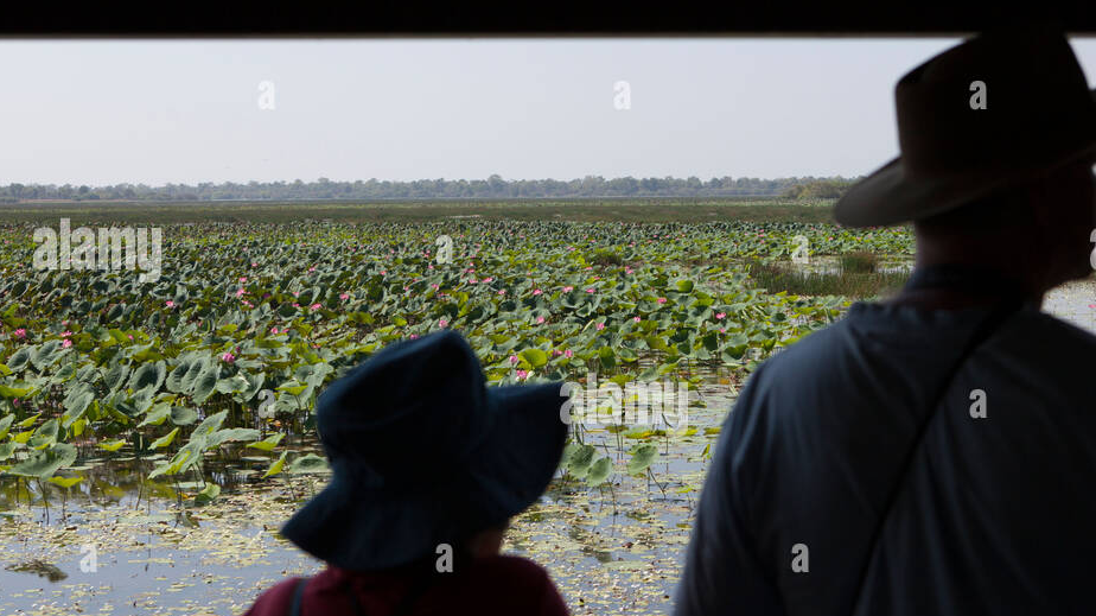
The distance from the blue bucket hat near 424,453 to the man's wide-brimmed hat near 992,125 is 2.2 ft.
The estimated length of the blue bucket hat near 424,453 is 1.1 ft.
